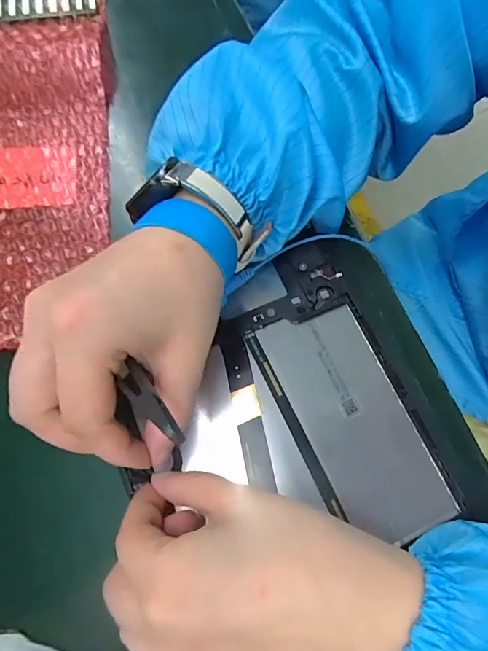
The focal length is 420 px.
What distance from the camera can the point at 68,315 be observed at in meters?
0.17

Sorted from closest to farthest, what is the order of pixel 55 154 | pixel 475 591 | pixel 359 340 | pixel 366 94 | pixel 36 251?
pixel 475 591 < pixel 359 340 < pixel 366 94 < pixel 36 251 < pixel 55 154

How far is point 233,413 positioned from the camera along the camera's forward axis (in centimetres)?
22.8

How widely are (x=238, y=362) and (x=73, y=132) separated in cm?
22.8

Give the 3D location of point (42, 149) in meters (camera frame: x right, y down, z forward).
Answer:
(-0.132, -0.116, 0.348)

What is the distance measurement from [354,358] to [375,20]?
202 millimetres

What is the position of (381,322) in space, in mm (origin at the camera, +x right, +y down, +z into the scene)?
(89, 0, 257)

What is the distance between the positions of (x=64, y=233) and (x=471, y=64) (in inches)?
10.52

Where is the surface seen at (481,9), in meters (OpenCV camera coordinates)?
(0.121, -0.154, 0.213)

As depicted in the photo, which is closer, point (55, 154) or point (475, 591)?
point (475, 591)

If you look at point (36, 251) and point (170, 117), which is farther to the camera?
point (36, 251)

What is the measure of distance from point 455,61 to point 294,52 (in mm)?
89

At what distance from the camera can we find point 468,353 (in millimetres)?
367

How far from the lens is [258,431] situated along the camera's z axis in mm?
222

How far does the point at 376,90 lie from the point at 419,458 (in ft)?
0.70

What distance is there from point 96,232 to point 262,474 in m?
0.20

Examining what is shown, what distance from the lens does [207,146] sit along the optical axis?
229 mm

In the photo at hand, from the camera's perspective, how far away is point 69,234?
1.037 feet

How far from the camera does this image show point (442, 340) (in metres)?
0.38

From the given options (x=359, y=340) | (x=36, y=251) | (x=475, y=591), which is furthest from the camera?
(x=36, y=251)

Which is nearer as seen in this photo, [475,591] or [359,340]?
[475,591]

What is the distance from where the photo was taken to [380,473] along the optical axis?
0.20 m

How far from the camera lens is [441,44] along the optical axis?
0.23 m
